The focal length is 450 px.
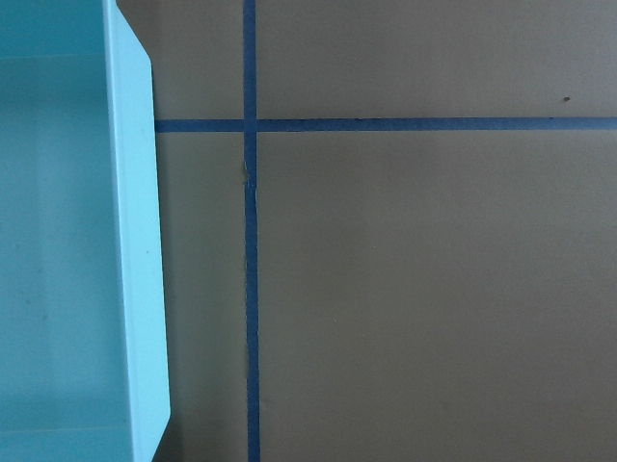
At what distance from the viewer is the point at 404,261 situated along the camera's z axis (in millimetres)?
371

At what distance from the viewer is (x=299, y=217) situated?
0.368 m

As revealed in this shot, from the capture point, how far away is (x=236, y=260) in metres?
0.368

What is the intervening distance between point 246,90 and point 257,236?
0.390 ft

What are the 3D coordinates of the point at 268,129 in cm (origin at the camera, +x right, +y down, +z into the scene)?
(-3.4, -8.2, 36.4)

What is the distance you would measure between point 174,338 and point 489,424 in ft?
0.901

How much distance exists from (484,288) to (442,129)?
0.450 ft

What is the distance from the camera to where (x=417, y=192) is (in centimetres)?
36.9

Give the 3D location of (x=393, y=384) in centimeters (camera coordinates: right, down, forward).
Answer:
(7.1, 13.1, 37.5)

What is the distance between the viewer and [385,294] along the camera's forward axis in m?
0.372

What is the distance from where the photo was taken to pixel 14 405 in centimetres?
36.3

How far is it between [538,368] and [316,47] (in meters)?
0.326

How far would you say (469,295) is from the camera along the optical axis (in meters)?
0.374

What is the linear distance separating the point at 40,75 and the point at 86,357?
230 mm

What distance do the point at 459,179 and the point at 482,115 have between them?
56mm

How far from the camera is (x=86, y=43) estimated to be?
13.52 inches

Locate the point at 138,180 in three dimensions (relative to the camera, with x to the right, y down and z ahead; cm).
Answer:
(-11.6, -3.3, 30.2)

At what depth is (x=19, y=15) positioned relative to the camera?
303 mm
